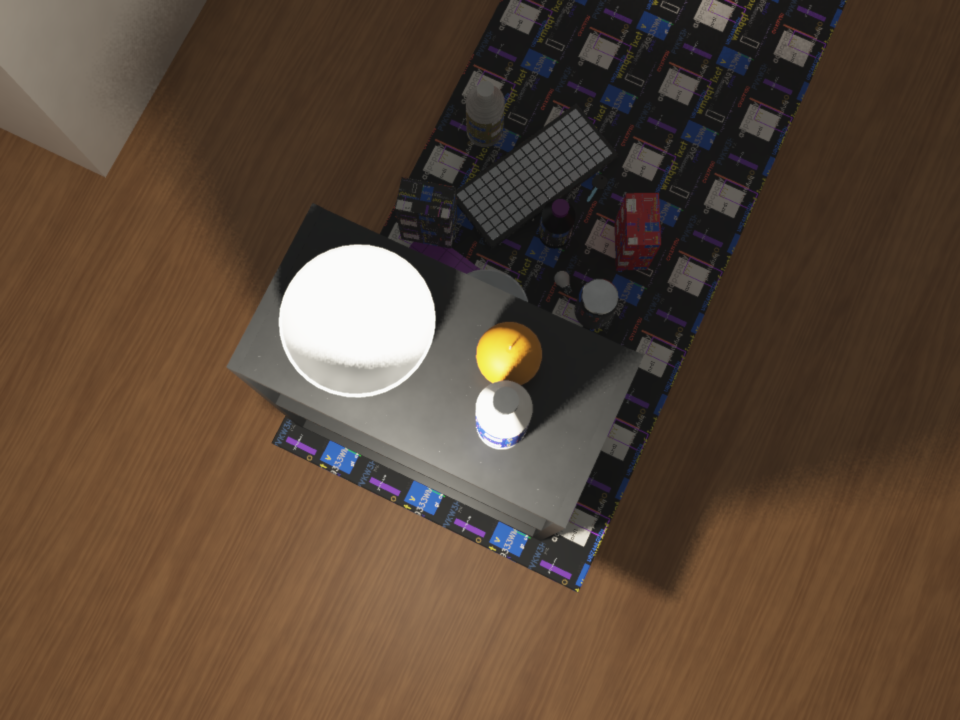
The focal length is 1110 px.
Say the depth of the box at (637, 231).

1.91 m.

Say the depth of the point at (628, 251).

1.95 m.

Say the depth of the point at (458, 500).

1.97 m.

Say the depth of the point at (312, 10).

3.02 m.

